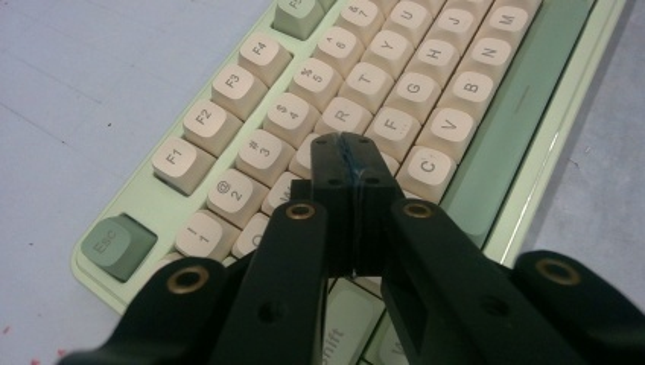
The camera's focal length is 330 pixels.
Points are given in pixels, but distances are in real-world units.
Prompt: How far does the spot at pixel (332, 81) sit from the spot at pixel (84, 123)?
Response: About 6.1 inches.

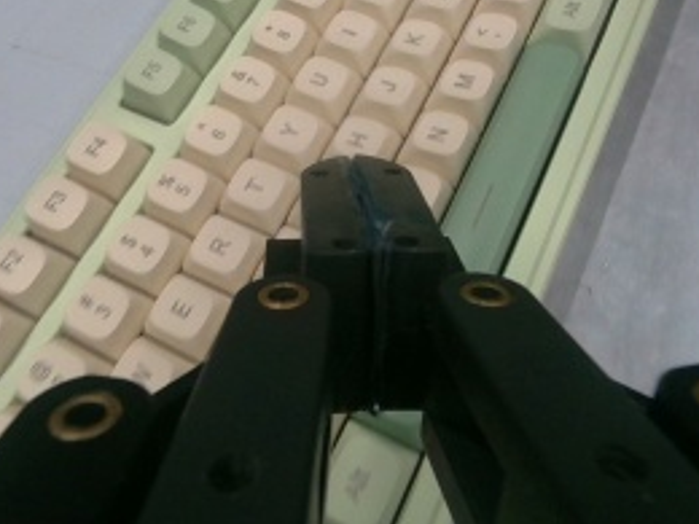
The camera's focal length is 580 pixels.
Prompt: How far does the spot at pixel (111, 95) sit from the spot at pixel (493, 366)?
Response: About 6.0 inches.

